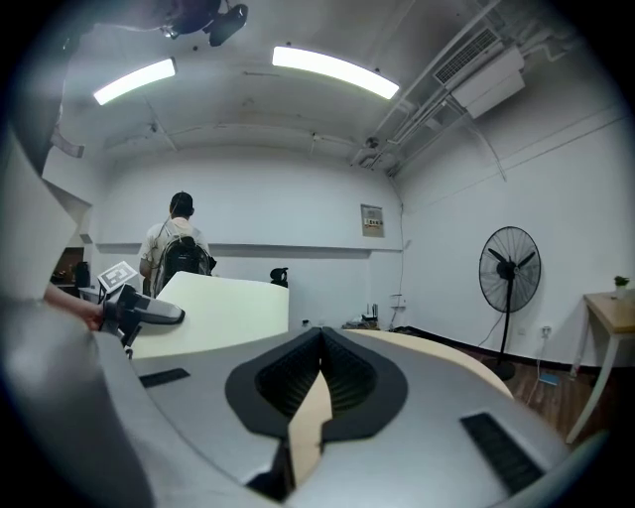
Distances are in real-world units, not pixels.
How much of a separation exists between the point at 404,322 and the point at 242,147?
3.944 meters

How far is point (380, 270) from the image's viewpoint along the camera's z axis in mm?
2334

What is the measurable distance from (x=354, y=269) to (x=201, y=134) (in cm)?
310.2

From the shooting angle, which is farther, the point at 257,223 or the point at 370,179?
the point at 370,179

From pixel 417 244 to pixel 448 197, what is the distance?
0.867 metres

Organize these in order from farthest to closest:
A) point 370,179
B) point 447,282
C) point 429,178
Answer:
1. point 370,179
2. point 429,178
3. point 447,282

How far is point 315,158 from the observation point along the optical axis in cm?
219.1

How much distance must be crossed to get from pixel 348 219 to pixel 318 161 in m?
1.087

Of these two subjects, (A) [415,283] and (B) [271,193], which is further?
(A) [415,283]

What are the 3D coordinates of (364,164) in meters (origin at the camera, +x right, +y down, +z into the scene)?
(0.784, -1.601, 2.375)

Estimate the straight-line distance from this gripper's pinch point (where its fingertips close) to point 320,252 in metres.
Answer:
2.045

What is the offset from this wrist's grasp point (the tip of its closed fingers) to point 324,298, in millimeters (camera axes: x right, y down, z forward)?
(71, 581, 1992)

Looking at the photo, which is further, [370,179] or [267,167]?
[370,179]

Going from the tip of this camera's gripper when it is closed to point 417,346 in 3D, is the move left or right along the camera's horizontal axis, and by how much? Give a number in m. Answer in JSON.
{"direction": "right", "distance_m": 0.461}

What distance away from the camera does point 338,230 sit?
2.163 m

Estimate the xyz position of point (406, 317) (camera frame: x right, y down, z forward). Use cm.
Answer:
(148.2, 108.9, 227.4)

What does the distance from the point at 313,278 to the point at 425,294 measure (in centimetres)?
173.5

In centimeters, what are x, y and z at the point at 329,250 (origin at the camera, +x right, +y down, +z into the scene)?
(13.8, -5.3, 219.1)

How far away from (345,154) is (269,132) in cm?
126.6

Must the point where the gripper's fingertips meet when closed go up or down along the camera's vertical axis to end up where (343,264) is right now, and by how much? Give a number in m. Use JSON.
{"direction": "down", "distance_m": 0.103}

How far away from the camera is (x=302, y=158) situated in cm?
212.3

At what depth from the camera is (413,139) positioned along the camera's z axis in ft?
6.323

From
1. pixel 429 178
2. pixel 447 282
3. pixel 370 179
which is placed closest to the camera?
pixel 447 282

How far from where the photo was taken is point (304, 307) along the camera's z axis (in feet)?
6.572

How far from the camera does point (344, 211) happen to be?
7.306ft

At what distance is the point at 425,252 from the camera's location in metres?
2.046

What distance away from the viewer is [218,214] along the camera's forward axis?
170.6 cm
